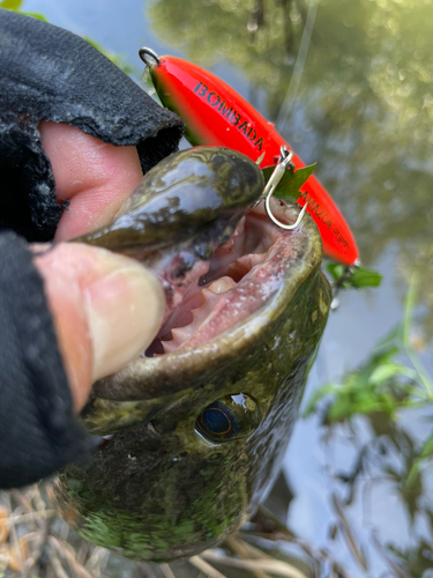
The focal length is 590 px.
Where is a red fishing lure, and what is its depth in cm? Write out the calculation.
Location: (244, 136)
Opposite edges: (142, 49), (357, 247)
Size in pixels = √((357 - 142)² + (247 - 49)²) = 292 px
Physical size ≈ 7.9 cm
Distance = focal length × physical size / size in pixels = 590 × 7.9 / 292 = 16.0 cm
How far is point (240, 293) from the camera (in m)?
0.114
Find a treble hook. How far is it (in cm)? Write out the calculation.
Location: (274, 185)
Opposite edges: (281, 147), (282, 228)
Size in pixels = √((282 - 281)² + (228 - 147)²) = 81 px
Physical size ≈ 1.9 cm
Distance = focal length × physical size / size in pixels = 590 × 1.9 / 81 = 13.8 cm
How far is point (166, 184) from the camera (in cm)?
10.9
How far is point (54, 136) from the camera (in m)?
0.156
